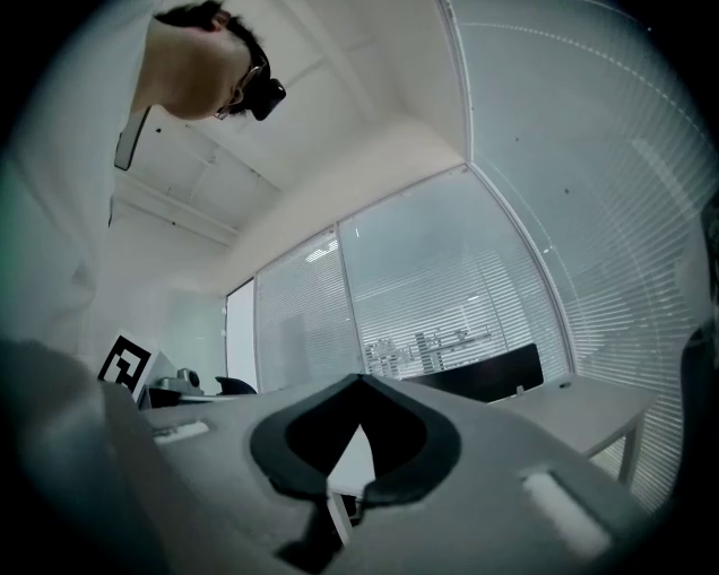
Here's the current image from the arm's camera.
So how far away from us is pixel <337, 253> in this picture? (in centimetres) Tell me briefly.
From where the picture was taken, pixel <337, 253> is about 139.4 cm away.
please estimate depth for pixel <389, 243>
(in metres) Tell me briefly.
The depth of pixel <389, 243> is 1.200 m.
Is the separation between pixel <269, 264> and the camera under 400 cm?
Yes.
